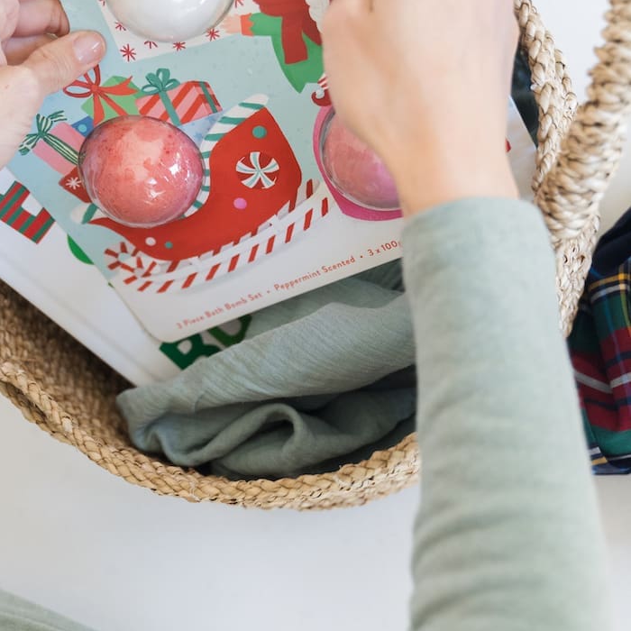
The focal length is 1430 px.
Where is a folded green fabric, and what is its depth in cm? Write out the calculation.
Pixel: (291, 387)
Endpoints: (142, 450), (413, 336)
Size in the image = sqrt((413 - 142)^2 + (450 - 336)^2) = 294 px
Physical size ≈ 15.9 cm
Distance from the camera = focal length * physical size / size in the image = 1430 * 15.9 / 294 = 77.3 cm
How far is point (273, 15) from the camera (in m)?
0.712
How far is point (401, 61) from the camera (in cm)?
56.4
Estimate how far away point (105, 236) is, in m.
0.805
